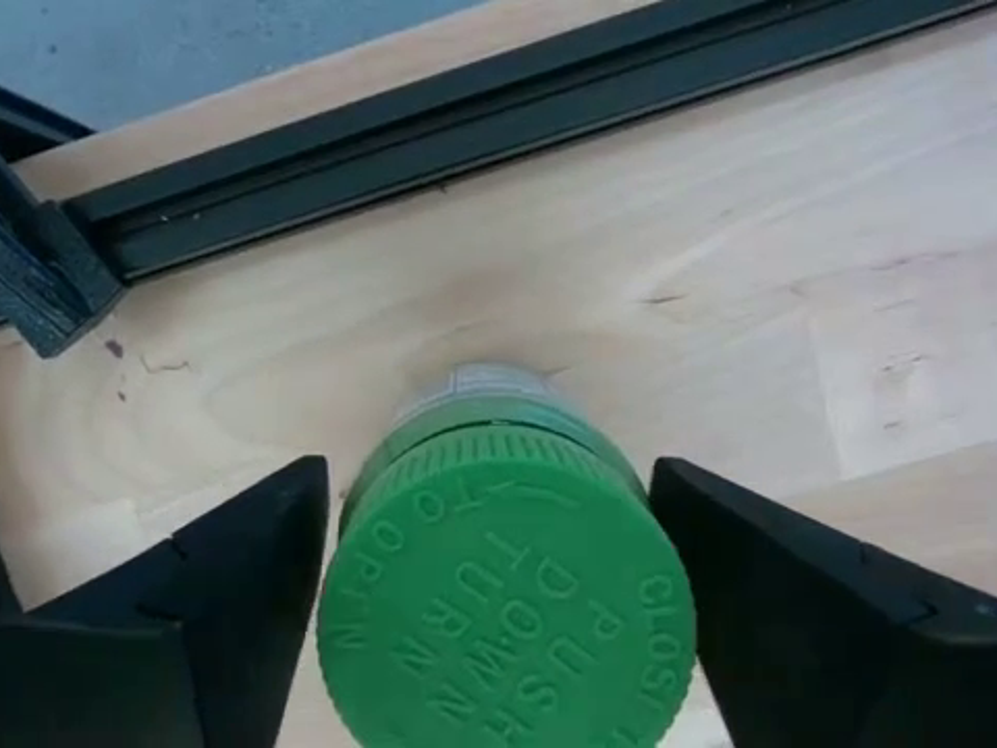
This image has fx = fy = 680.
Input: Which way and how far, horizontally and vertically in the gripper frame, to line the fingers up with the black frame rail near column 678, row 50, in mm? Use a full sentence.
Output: To line the gripper up with the black frame rail near column 678, row 50 in its own frame, it should move 46 mm to the right and 73 mm up.
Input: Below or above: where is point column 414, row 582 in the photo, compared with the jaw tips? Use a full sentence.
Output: Point column 414, row 582 appears below the jaw tips in the photo.
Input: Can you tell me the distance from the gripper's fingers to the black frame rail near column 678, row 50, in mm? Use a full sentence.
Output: From the end effector fingertips to the black frame rail near column 678, row 50 it is 111 mm.
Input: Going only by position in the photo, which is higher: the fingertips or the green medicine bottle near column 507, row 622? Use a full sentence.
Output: In the photo, the fingertips appear higher than the green medicine bottle near column 507, row 622.
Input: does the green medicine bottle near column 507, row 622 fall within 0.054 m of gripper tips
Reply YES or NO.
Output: YES
